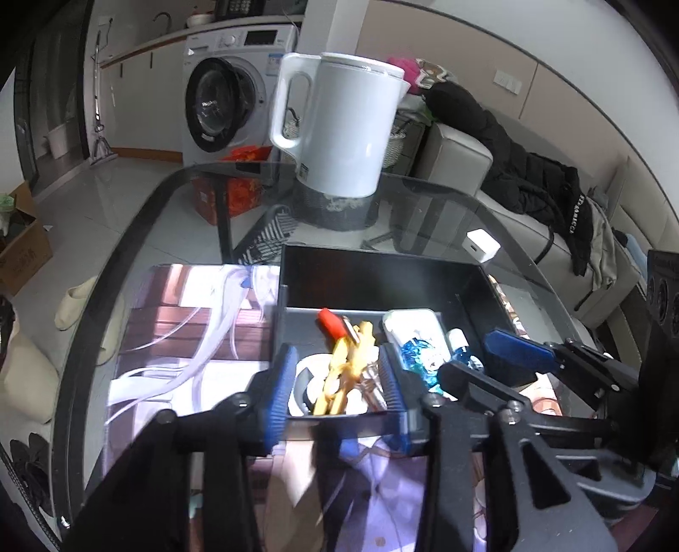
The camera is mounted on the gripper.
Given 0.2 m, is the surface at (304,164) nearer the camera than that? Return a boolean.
False
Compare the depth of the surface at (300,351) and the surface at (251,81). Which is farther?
The surface at (251,81).
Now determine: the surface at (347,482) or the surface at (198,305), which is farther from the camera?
The surface at (198,305).
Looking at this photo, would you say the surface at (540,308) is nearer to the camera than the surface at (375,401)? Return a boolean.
False
